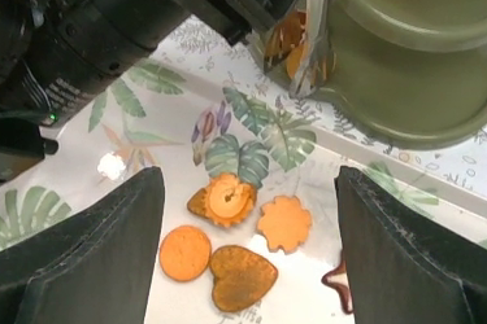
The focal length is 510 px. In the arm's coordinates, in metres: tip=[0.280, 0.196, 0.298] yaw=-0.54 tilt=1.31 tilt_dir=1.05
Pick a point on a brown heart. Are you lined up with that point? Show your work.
Brown heart: at (246, 275)
Spot straight below the gripper: (284, 287)
Offset right in the picture ≈ -0.029 m
Offset up in the picture ≈ 0.008 m
Picture right, in the arm's axes = (cos(yaw), sin(yaw)) = (cos(-0.54), sin(-0.54)) = (0.858, -0.514)
Picture up, in the arm's axes = (-sin(yaw), cos(yaw)) = (0.514, 0.858)
Move = offset right * picture right + offset up * picture up = -0.029 * (0.858, -0.514) + 0.008 * (0.514, 0.858) = (-0.021, 0.022) m
New position = tip + move = (0.280, 0.196) + (-0.021, 0.022) = (0.259, 0.218) m
Length of the move = sqrt((-0.021)^2 + 0.022^2) = 0.030 m
Lined up (within 0.02 m)? 0.030 >= 0.02, so no
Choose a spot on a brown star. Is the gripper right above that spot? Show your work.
Brown star: at (335, 279)
Spot straight below the gripper: (284, 287)
Offset right in the picture ≈ 0.039 m
Offset up in the picture ≈ 0.005 m
Picture right, in the arm's axes = (cos(yaw), sin(yaw)) = (cos(-0.54), sin(-0.54)) = (0.858, -0.514)
Picture up, in the arm's axes = (-sin(yaw), cos(yaw)) = (0.514, 0.858)
Move = offset right * picture right + offset up * picture up = 0.039 * (0.858, -0.514) + 0.005 * (0.514, 0.858) = (0.036, -0.016) m
New position = tip + move = (0.280, 0.196) + (0.036, -0.016) = (0.316, 0.180) m
Length of the move = sqrt(0.036^2 + (-0.016)^2) = 0.039 m
Lined up (within 0.02 m)? 0.039 >= 0.02, so no
